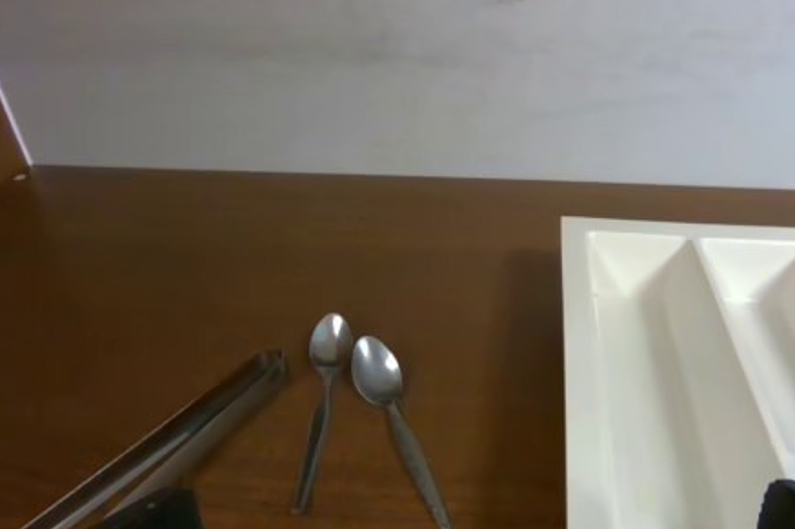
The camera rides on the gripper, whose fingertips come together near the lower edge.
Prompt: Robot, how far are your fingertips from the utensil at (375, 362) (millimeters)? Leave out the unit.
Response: 260

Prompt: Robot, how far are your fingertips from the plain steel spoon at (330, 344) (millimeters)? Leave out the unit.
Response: 298

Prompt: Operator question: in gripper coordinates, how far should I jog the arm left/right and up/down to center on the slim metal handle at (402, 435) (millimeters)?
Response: left: 45 and down: 136

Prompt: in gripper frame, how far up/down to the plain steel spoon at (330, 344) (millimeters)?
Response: down: 115

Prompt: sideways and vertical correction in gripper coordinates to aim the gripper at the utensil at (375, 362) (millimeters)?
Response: left: 64 and down: 110

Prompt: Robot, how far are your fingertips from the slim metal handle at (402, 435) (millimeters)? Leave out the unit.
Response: 240

